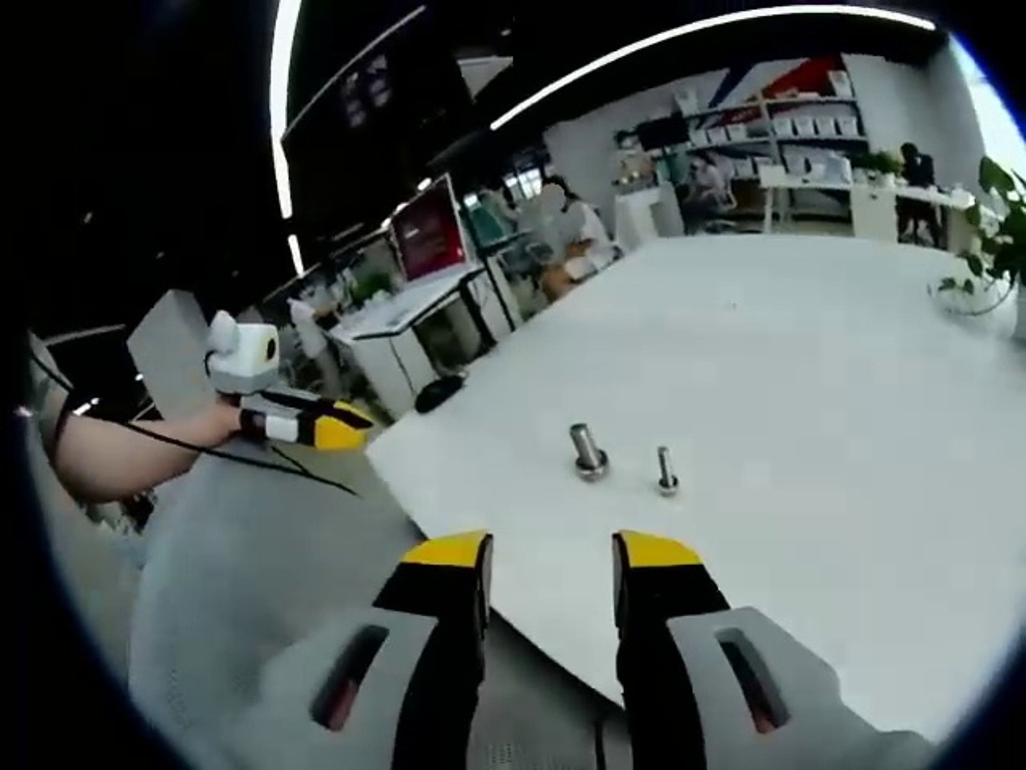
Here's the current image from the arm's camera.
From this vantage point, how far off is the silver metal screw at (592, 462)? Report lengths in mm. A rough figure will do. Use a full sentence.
The silver metal screw at (592, 462) lies at roughly 344 mm from the camera.
